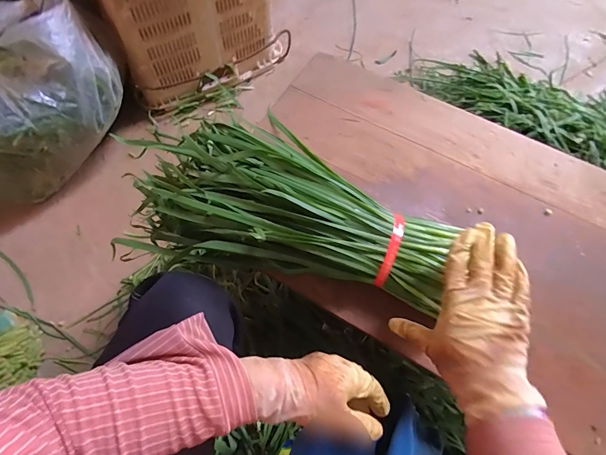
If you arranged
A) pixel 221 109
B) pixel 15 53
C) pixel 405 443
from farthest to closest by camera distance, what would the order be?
pixel 221 109 > pixel 15 53 > pixel 405 443

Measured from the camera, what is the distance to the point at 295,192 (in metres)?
0.414

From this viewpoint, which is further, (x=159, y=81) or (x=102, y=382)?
(x=159, y=81)

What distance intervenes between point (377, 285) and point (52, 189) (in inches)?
35.00

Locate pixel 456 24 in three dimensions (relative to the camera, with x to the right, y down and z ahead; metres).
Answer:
(0.503, -0.676, 1.178)

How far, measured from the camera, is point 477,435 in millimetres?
300

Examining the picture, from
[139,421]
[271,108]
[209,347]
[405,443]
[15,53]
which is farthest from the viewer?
[15,53]

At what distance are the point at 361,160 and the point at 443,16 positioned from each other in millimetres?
947

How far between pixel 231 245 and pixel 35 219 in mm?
764

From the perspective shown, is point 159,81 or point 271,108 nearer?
point 271,108

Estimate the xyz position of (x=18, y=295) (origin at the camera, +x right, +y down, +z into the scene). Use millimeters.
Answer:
(-718, 171, 799)

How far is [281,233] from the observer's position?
0.410 m

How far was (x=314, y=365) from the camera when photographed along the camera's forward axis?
333mm

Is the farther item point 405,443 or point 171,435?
point 405,443

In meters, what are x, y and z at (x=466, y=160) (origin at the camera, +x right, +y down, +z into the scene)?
(0.257, -0.107, 0.567)

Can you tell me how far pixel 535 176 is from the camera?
22.35 inches

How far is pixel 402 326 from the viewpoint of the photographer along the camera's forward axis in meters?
0.404

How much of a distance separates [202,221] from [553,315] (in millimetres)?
487

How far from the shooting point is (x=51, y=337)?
0.764 metres

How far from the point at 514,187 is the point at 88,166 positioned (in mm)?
1005

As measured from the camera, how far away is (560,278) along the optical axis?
0.510 m

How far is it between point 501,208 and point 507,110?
39.6 centimetres

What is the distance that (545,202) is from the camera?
550 mm
